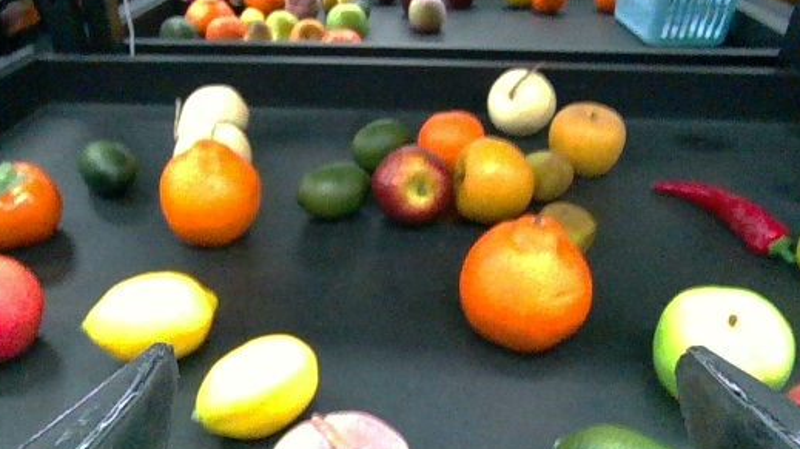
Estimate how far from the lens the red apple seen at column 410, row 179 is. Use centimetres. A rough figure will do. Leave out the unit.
63
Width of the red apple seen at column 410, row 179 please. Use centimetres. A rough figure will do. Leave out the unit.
8
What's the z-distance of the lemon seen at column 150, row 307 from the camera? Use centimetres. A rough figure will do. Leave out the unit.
44
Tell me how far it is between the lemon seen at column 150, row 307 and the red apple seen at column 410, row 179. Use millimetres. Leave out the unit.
293
